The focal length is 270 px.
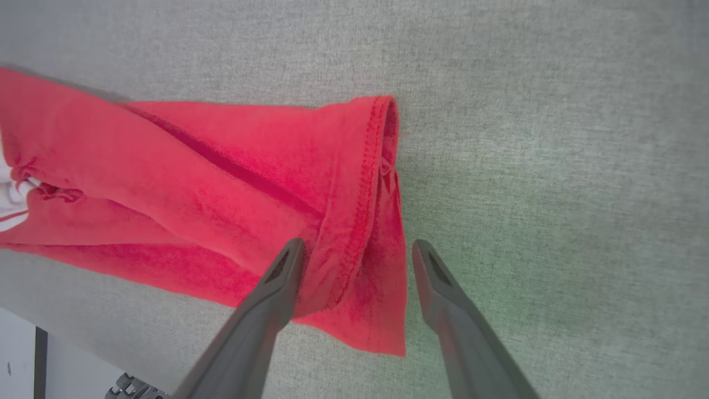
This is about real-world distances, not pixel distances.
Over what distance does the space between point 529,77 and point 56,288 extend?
0.375m

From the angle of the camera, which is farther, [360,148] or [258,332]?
[360,148]

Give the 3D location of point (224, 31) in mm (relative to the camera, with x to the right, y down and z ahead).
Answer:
(-78, -101, 163)

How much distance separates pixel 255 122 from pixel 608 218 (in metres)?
0.166

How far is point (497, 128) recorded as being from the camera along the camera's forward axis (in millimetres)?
123

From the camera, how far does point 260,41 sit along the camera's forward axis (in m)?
0.155

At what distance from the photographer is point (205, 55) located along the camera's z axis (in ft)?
0.544

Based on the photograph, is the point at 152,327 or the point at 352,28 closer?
the point at 352,28

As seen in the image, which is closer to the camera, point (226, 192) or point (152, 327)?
point (226, 192)

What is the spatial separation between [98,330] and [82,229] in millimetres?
94

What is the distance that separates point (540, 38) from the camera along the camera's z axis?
11.9 centimetres

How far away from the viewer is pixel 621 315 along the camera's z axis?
4.26 inches

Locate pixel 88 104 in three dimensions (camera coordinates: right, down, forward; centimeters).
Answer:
(-17.3, -6.2, 17.3)

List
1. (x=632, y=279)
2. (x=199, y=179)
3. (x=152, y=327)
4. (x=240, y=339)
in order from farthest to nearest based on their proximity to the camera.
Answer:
(x=152, y=327) > (x=199, y=179) > (x=632, y=279) > (x=240, y=339)

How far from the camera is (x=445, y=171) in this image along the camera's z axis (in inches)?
5.03

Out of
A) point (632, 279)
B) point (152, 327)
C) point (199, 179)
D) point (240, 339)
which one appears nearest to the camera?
point (240, 339)

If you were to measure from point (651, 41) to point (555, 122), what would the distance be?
5.3 cm

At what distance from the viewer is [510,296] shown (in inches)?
4.74

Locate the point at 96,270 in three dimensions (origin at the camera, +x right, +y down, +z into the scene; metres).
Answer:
(-0.181, 0.050, 0.188)

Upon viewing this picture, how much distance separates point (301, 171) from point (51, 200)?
0.655 feet

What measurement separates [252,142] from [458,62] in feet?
0.349

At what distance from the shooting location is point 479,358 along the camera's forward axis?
6.3 cm

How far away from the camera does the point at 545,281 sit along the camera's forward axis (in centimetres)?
11.7
